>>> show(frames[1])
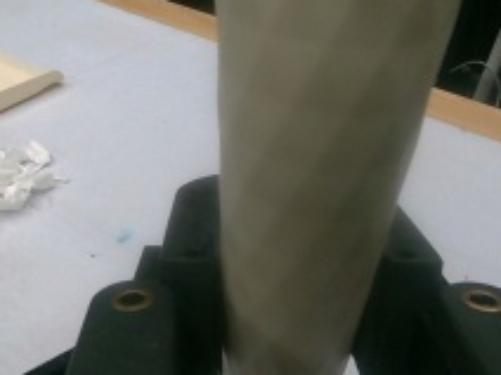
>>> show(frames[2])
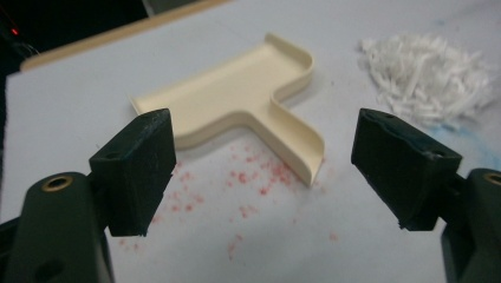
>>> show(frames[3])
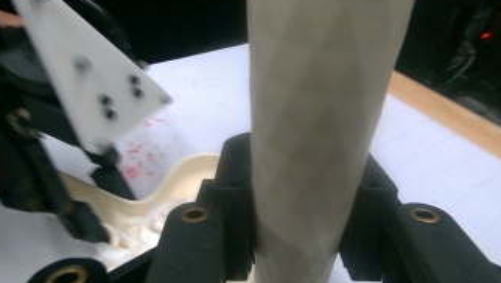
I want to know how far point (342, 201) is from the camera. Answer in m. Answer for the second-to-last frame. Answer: I'd estimate 0.169 metres.
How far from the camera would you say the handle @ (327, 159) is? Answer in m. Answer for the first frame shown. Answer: The handle @ (327, 159) sits about 0.058 metres away.
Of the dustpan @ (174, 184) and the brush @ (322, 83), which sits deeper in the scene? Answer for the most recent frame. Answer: My answer is the dustpan.
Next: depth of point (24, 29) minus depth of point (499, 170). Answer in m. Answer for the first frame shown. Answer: About 0.160 metres.
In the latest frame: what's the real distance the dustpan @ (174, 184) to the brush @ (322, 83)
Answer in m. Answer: approx 0.240 metres
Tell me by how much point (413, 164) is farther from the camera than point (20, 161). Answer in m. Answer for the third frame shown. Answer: By about 0.151 metres.
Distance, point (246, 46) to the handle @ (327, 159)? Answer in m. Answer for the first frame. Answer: Just about 0.015 metres.
